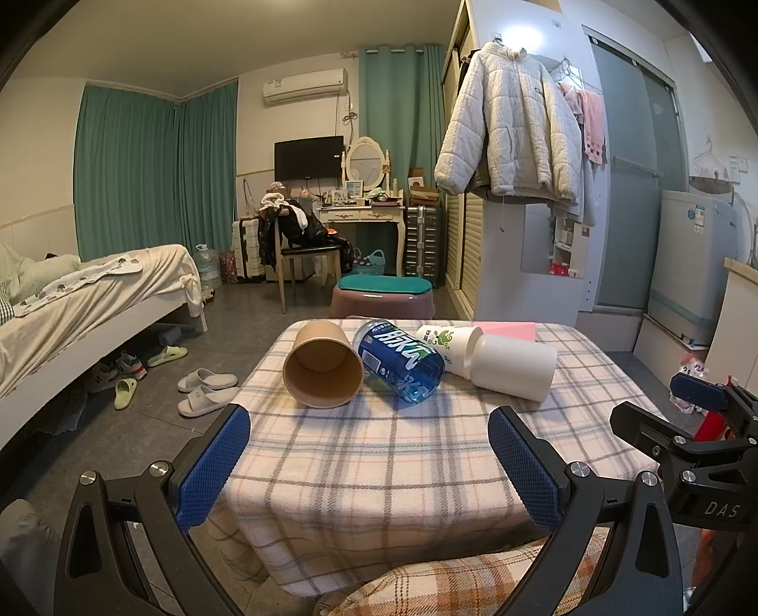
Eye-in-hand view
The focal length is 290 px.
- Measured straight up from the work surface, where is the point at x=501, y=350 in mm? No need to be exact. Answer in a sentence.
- Its height is 60mm.
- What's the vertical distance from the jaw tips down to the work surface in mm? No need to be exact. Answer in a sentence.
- The tips are 134mm up.
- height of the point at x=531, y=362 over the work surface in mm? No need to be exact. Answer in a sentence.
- It's 57mm up.
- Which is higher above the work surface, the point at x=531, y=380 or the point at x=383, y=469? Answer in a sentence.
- It's the point at x=531, y=380.
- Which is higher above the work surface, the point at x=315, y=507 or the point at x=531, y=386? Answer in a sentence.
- It's the point at x=531, y=386.
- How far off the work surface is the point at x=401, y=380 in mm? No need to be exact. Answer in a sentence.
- It's 38mm up.
